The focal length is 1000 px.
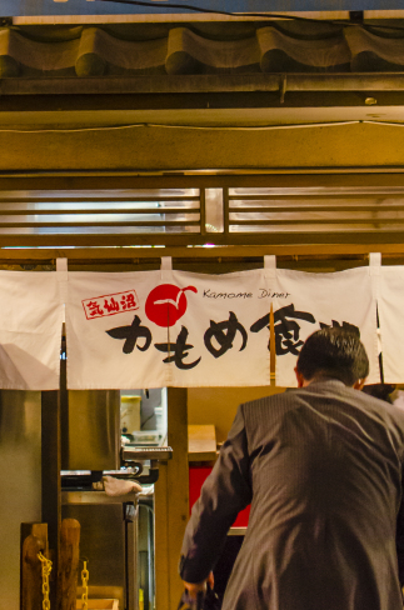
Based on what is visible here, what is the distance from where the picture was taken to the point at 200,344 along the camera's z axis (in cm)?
695

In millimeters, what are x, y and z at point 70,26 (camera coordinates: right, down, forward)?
(-915, -1944, 6791)

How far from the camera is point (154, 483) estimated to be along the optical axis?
855 centimetres

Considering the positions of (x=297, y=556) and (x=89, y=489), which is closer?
(x=297, y=556)

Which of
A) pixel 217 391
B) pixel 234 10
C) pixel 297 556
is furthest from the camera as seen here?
pixel 217 391

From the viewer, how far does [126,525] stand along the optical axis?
780 cm

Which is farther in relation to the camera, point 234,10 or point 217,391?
point 217,391

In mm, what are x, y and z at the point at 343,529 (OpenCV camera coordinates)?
(607, 966, 4502)

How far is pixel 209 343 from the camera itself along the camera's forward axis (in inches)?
274

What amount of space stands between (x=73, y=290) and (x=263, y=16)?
228 cm

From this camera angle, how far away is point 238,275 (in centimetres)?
699

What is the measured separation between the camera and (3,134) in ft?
23.9

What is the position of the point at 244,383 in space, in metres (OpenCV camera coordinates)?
(0.28, 0.52, 6.90)

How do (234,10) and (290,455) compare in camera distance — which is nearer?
(290,455)

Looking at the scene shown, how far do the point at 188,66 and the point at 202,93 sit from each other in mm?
215

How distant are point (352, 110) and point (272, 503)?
130 inches

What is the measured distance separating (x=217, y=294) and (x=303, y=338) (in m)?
0.67

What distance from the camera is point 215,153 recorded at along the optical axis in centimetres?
742

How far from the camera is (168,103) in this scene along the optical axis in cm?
648

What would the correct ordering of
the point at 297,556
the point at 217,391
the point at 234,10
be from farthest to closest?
the point at 217,391 > the point at 234,10 > the point at 297,556

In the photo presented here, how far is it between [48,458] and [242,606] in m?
2.94

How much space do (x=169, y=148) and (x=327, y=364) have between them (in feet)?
10.2

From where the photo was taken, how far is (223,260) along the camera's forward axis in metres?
7.27
